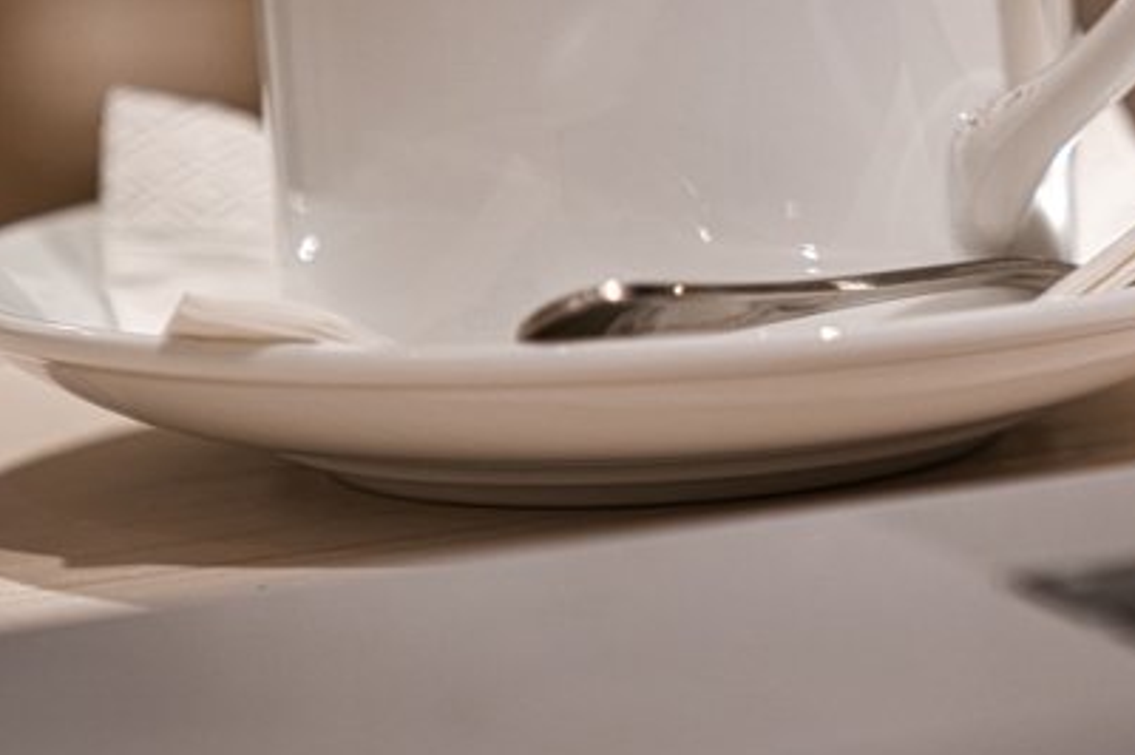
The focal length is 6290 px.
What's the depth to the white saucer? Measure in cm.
Close to 64.8cm.
